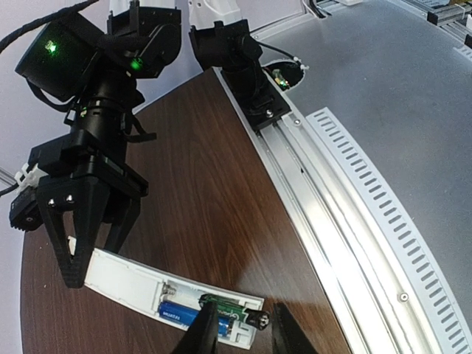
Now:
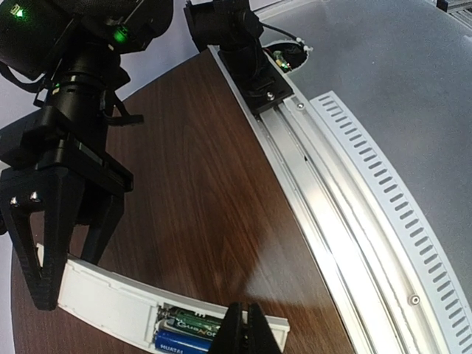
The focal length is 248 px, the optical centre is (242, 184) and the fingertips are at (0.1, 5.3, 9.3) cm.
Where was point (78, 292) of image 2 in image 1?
[101, 273]
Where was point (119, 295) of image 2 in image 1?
[134, 274]
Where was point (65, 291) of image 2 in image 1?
[91, 273]
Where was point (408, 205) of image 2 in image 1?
[396, 210]
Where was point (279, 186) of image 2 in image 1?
[278, 197]
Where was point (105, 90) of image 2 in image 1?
[124, 112]
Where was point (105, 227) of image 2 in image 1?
[124, 225]
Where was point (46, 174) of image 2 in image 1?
[79, 182]
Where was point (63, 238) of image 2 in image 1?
[91, 232]
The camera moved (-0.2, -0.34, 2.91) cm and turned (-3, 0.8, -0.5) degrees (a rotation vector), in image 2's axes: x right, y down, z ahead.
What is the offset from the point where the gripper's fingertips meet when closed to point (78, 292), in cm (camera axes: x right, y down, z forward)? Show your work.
Match in image 1: (101, 273)
Lens distortion: too large to triangulate
Depth ≈ 10.2 cm
Right of the camera ≈ -8.5 cm
Down from the camera ≈ 5.6 cm
Offset = (right, down, depth) - fingertips = (-8.5, 5.6, 10.2) - (0.1, 5.3, 9.3) = (-8.6, 0.3, 0.9) cm
Is that point where the fingertips would close? no
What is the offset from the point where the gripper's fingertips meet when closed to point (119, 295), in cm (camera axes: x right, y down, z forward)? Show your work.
Match in image 1: (134, 274)
Lens distortion: too large to triangulate
Depth ≈ 10.0 cm
Right of the camera ≈ -5.8 cm
Down from the camera ≈ 5.3 cm
Offset = (right, down, depth) - fingertips = (-5.8, 5.3, 10.0) - (0.1, 5.3, 9.3) = (-5.9, 0.0, 0.7) cm
Is that point where the fingertips would close? no
